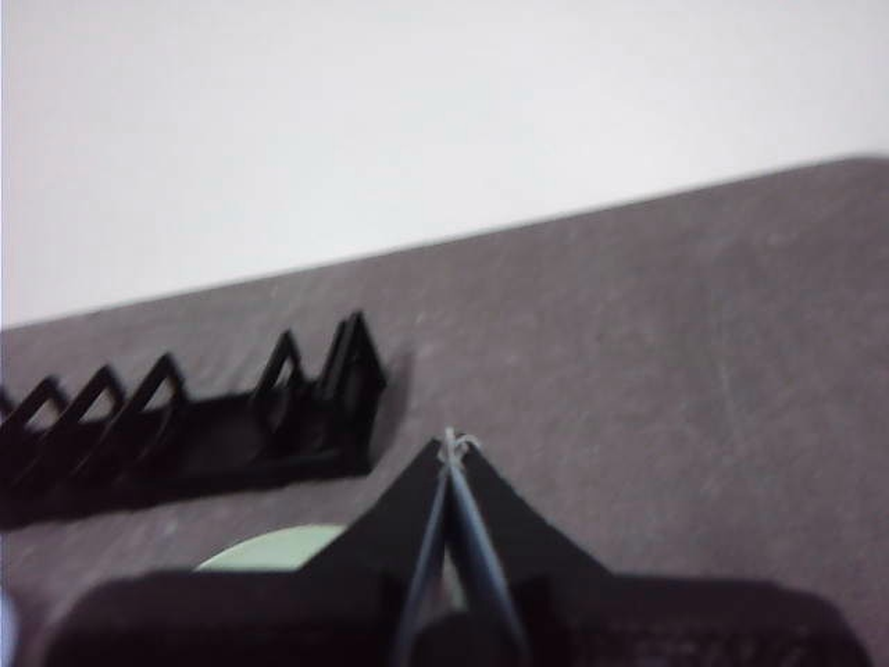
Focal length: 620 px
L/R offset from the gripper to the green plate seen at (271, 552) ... 11 centimetres to the left
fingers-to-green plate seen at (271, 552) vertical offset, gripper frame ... 20 centimetres down
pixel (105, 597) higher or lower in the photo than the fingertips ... lower
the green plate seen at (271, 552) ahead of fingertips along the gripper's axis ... 20 centimetres
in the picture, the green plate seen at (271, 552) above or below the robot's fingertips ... below
